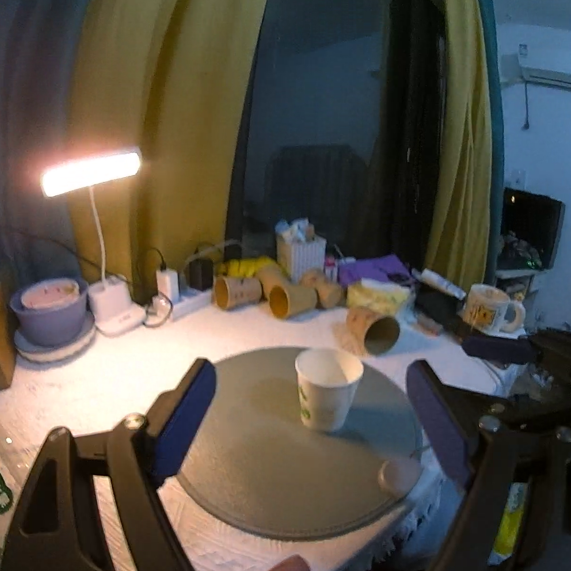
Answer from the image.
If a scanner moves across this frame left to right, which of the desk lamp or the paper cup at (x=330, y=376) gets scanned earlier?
The desk lamp
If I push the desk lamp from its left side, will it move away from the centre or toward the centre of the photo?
Toward the centre
